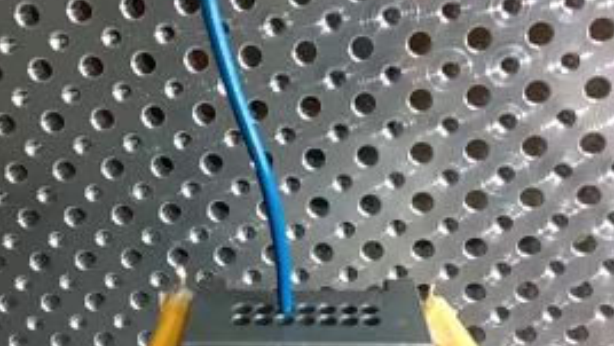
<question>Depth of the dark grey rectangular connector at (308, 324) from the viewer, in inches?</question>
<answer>Close to 4.7 in.</answer>
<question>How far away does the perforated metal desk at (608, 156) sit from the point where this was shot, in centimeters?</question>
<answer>Depth: 25.3 cm.</answer>
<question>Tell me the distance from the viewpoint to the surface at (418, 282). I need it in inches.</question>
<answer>10.9 in, roughly.</answer>
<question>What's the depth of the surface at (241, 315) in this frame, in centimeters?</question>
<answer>The depth is 12.0 cm.</answer>
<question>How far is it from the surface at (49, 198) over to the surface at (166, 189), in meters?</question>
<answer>They're about 0.051 m apart.</answer>
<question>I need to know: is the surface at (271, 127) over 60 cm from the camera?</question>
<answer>no</answer>
